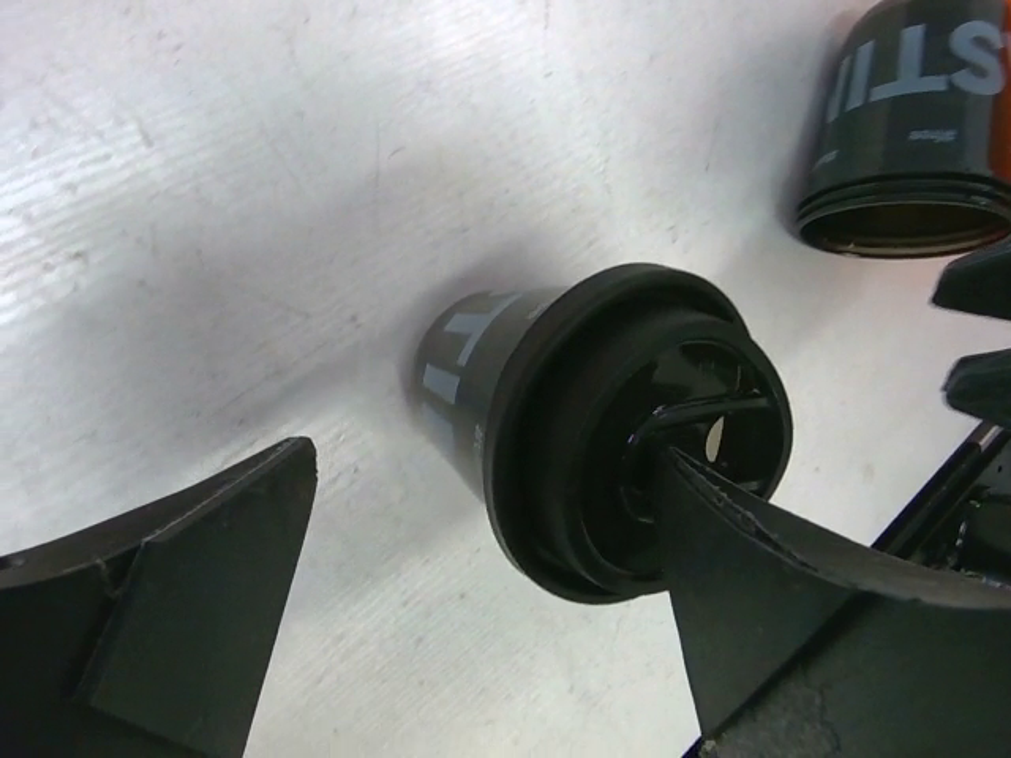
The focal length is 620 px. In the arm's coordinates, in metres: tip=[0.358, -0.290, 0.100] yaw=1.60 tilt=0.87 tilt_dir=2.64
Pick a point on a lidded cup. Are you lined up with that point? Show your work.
Lidded cup: at (476, 356)
Spot straight below the gripper: (481, 457)
Gap right in the picture ≈ 0.012 m
Gap up in the picture ≈ 0.022 m
Picture right, in the arm's axes = (cos(yaw), sin(yaw)) = (cos(1.60), sin(1.60)) = (-0.029, 1.000)
Picture up, in the arm's axes = (-sin(yaw), cos(yaw)) = (-1.000, -0.029)
Move = gap right * picture right + gap up * picture up = 0.012 * (-0.029, 1.000) + 0.022 * (-1.000, -0.029) = (-0.022, 0.011) m
Goal = tip + move = (0.358, -0.290) + (-0.022, 0.011) = (0.336, -0.279) m
Length of the move = sqrt((-0.022)^2 + 0.011^2) = 0.025 m
Lined up (within 0.02 m)? 0.025 >= 0.02, so no
